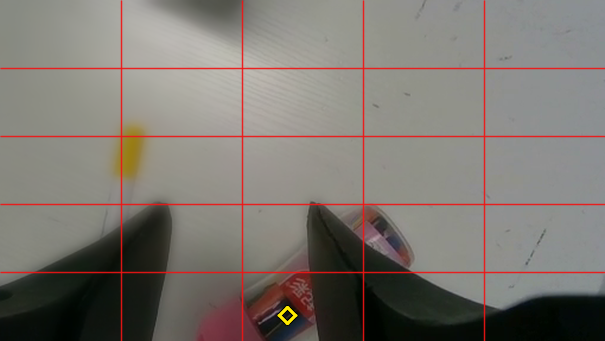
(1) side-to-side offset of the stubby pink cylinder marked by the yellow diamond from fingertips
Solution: 22 millimeters to the right
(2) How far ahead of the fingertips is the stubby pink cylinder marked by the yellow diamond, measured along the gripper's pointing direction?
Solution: roughly 13 millimeters
